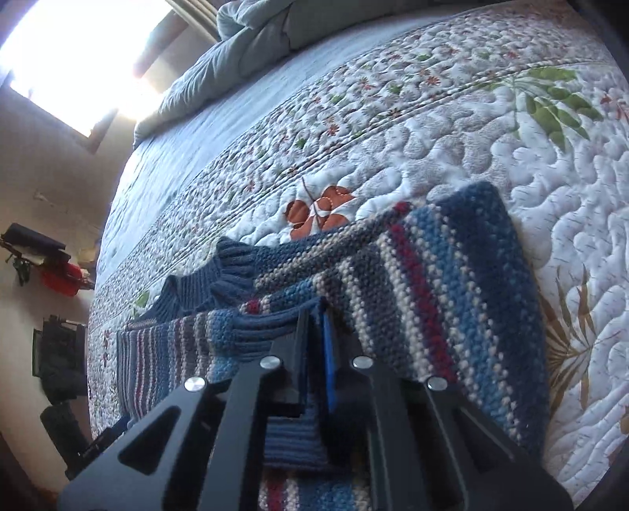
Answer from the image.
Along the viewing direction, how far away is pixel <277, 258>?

around 161 millimeters

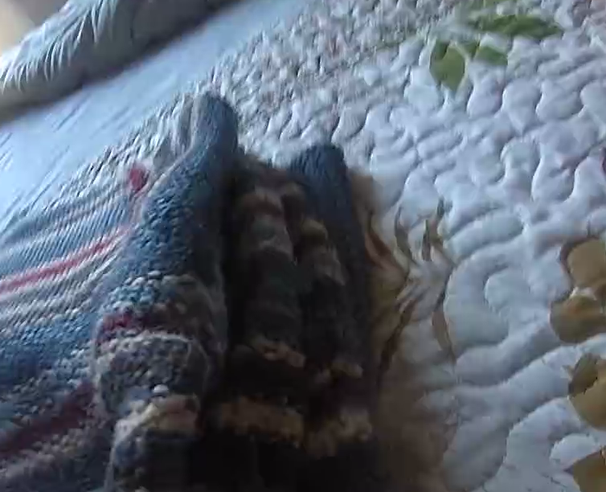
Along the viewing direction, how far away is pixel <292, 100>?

around 324 millimeters

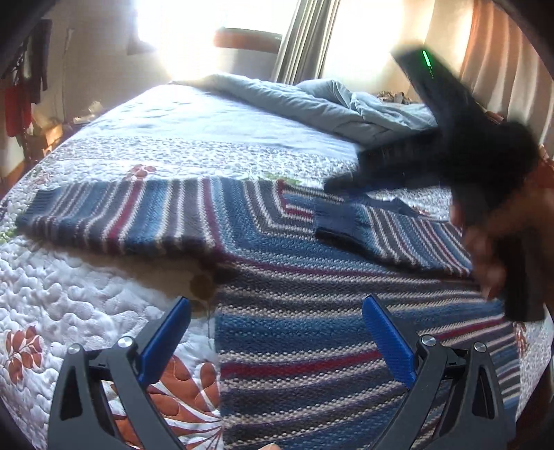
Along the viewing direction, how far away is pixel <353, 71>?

around 1310 millimeters

